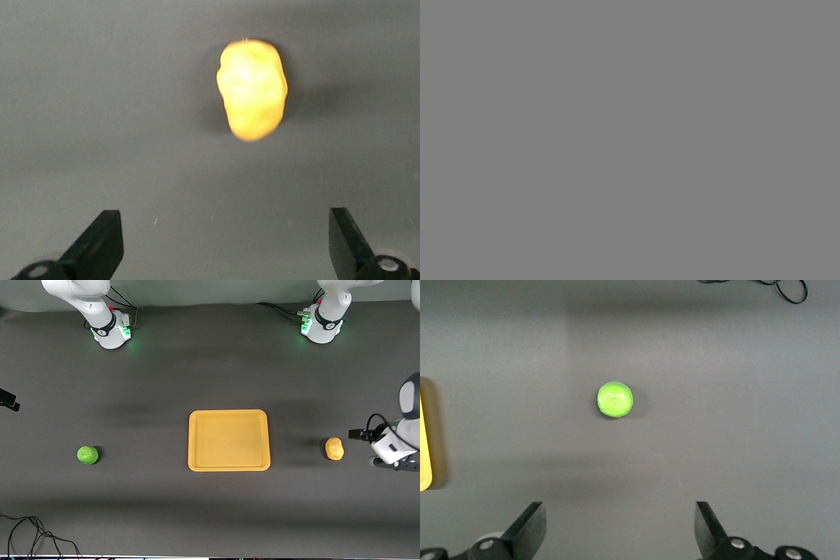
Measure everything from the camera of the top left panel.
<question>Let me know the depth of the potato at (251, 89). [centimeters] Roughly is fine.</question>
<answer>31 centimeters</answer>
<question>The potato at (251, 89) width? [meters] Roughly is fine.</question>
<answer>0.06 meters</answer>
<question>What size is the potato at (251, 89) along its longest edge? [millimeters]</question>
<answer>90 millimeters</answer>
